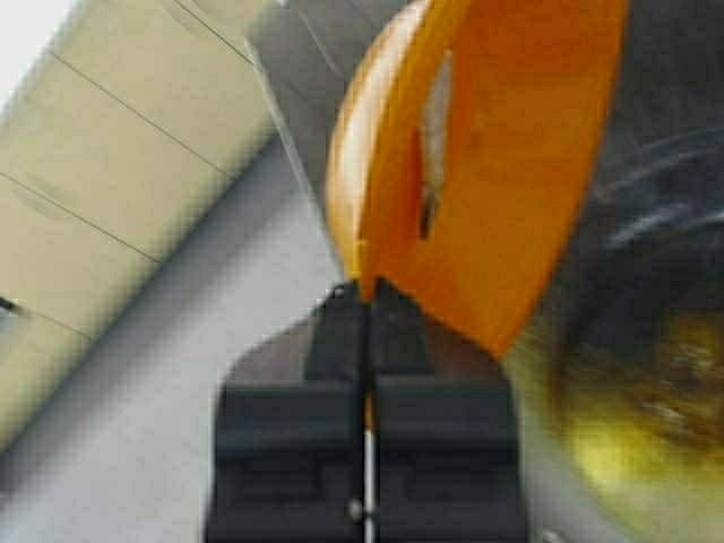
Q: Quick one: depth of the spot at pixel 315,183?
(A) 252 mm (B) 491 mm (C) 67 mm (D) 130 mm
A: B
